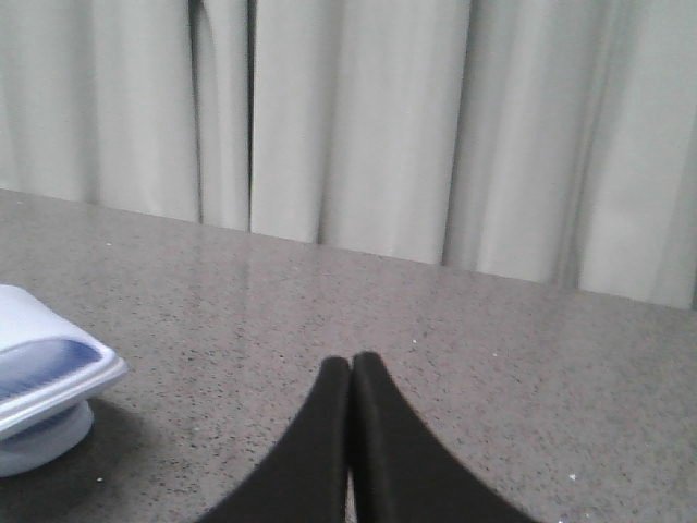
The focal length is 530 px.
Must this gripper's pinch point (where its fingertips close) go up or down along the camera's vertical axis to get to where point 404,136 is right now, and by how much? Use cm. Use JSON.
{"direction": "up", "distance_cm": 17.0}

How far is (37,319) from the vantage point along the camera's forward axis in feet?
1.041

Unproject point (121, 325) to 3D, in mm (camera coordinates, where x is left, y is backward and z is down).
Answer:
(206, -479, 67)

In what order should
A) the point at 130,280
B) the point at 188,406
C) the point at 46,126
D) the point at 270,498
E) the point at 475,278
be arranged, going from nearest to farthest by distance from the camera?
the point at 270,498, the point at 188,406, the point at 130,280, the point at 475,278, the point at 46,126

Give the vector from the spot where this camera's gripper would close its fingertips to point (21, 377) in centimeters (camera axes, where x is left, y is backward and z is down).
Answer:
(17.9, -17.2, 3.7)

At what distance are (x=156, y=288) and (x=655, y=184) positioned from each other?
1.835 feet

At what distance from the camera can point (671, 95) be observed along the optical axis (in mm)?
579

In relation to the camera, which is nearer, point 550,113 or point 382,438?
point 382,438

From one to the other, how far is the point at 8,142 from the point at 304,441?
0.867 metres

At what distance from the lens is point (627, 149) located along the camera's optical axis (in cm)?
60.6

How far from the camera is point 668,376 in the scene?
0.488 meters

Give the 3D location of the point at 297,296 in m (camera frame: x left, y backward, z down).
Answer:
(0.058, -0.567, 0.050)

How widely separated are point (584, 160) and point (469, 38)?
19.5cm

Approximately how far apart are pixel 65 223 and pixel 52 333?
0.443 m

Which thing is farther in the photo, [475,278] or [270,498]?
[475,278]

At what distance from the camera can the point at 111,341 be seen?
0.453 m

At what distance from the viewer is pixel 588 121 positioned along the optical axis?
616 mm

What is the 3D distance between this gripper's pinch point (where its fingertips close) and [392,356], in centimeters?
36.4

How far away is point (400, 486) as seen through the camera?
67 millimetres

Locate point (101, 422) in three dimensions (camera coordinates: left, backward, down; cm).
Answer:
(16.8, -35.9, 11.5)

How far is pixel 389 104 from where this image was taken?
65.9 centimetres

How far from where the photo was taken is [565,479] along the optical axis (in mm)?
353

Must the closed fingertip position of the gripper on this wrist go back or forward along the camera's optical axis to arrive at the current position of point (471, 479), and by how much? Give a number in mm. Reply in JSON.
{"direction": "back", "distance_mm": 48}

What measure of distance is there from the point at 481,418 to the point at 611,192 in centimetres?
35.7

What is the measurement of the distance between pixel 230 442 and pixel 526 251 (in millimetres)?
447

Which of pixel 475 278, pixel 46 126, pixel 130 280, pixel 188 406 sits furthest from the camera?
pixel 46 126
